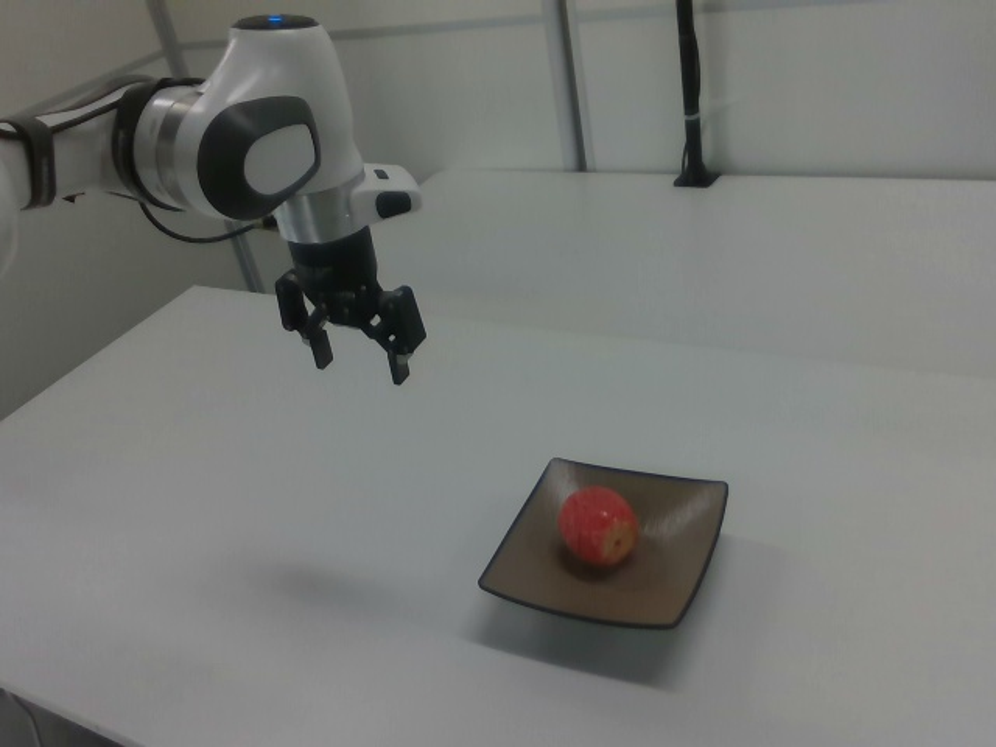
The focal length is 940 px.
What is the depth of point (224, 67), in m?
0.720
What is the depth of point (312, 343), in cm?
94.6
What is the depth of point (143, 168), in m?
0.723
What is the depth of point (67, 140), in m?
0.706
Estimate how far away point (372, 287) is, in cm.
87.5
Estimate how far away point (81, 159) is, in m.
0.720
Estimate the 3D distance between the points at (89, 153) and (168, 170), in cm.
7.2
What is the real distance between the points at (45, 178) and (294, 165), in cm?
18.0
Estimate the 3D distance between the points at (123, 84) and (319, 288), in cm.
23.0
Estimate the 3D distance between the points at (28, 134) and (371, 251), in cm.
29.6
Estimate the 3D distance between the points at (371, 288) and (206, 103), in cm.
23.4
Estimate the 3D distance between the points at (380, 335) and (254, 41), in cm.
28.6
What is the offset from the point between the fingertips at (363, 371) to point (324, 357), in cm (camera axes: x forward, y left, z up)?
1.1, 4.1, 1.4
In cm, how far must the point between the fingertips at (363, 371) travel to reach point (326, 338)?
5.2
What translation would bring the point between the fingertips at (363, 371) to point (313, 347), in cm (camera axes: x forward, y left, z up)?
-0.5, 4.9, 2.3
